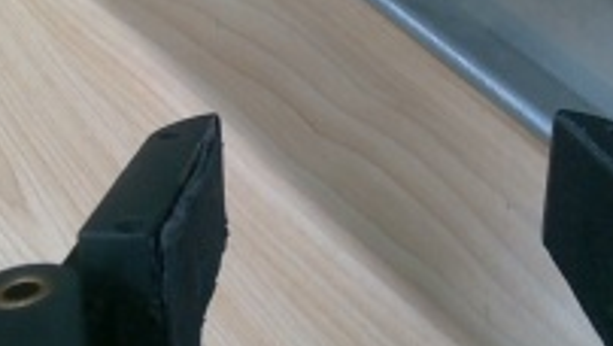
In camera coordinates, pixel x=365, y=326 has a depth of 24.6 cm.
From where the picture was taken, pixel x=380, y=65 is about 28.4 cm away.
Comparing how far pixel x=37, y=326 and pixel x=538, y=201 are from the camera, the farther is pixel x=538, y=201.
